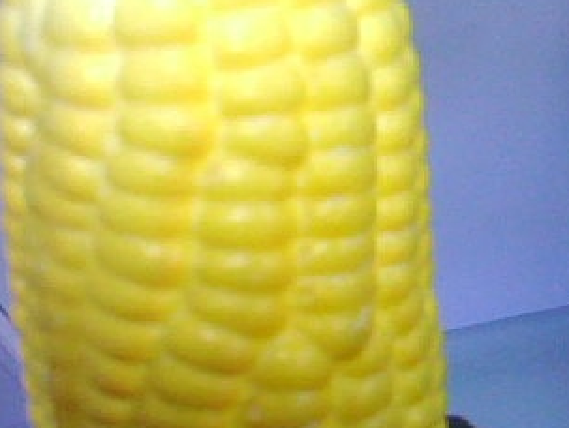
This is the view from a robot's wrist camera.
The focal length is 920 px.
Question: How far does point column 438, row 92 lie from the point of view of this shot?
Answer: 79.6 centimetres

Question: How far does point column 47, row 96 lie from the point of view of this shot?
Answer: 8.5 centimetres

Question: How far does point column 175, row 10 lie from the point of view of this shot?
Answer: 8.0 centimetres

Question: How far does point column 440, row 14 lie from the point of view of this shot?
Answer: 71.9 centimetres

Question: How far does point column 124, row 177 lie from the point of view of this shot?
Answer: 8.3 centimetres

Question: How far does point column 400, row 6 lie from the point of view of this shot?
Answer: 9.4 centimetres

